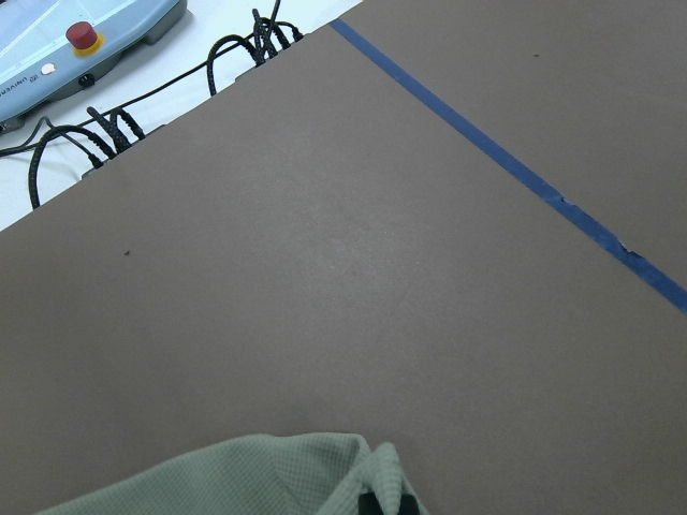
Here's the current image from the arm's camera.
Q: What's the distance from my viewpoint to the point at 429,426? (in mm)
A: About 232 mm.
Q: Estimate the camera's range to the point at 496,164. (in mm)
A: About 296 mm.
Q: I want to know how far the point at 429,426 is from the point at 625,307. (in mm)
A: About 113 mm.
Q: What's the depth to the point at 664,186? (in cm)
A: About 27.1 cm.
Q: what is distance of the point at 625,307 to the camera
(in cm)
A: About 24.4 cm.
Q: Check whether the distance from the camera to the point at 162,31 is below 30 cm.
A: No.
